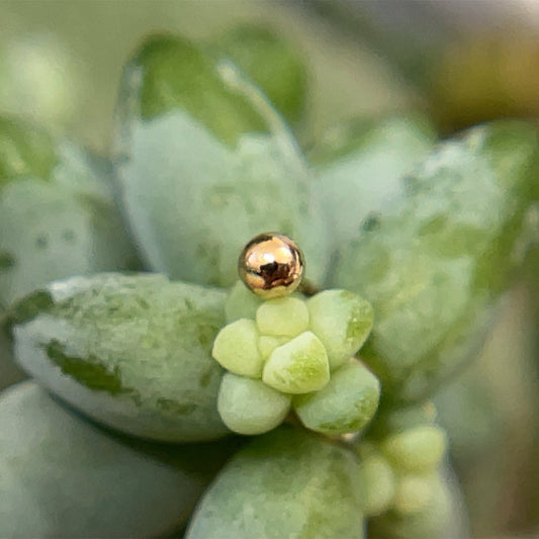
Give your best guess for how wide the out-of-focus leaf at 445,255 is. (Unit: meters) 0.007 metres
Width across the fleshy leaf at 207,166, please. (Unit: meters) 0.009 metres
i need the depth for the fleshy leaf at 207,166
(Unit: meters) 0.056 metres
